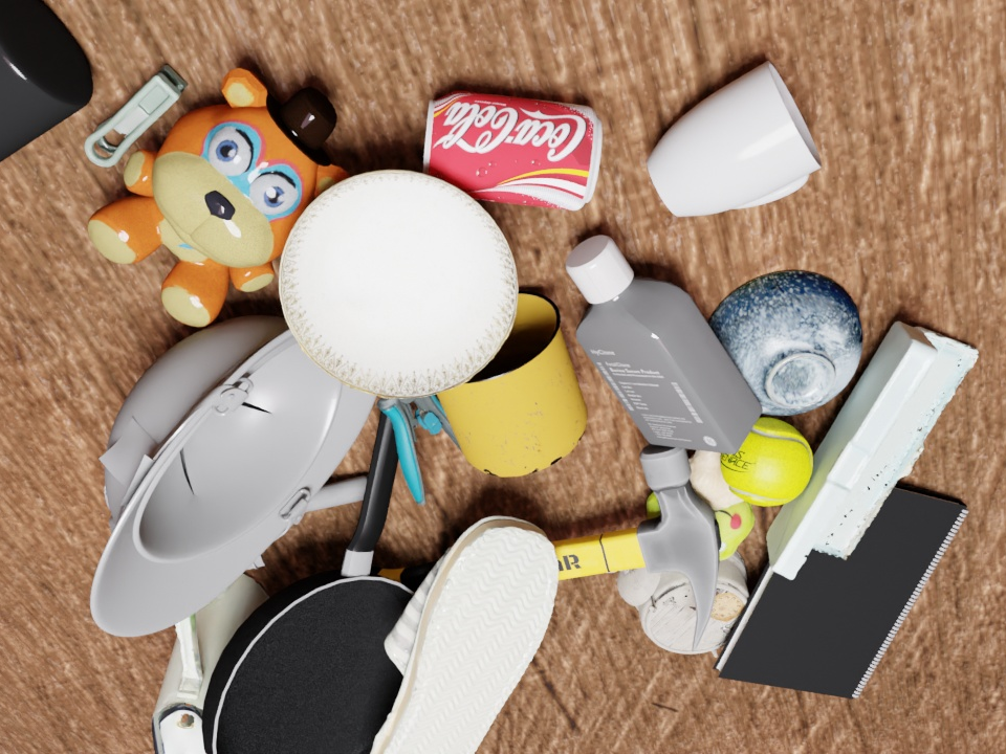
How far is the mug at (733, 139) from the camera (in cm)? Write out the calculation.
Endpoints: (659, 198), (800, 113)
Physical size ≈ 10.4 cm
Apparent size = √((800 - 659)² + (198 - 113)²) = 165 px
Focal length ≈ 960 px
Depth = focal length · physical size / apparent size = 960 · 10.4 / 165 = 60.5 cm
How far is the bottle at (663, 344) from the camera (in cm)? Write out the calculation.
Endpoints: (586, 238), (735, 453)
Physical size ≈ 18.1 cm
Apparent size = √((735 - 586)² + (453 - 238)²) = 262 px
Depth = focal length · physical size / apparent size = 960 · 18.1 / 262 = 66.3 cm
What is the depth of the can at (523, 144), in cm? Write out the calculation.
Endpoints: (424, 140), (600, 159)
Physical size ≈ 10.9 cm
Apparent size = √((600 - 424)² + (159 - 140)²) = 177 px
Depth = focal length · physical size / apparent size = 960 · 10.9 / 177 = 59.1 cm
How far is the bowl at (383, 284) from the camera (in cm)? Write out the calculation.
Endpoints: (277, 284), (518, 284)
Physical size ≈ 15.2 cm
Apparent size = 518 - 277 = 241 px
Depth = focal length · physical size / apparent size = 960 · 15.2 / 241 = 60.5 cm
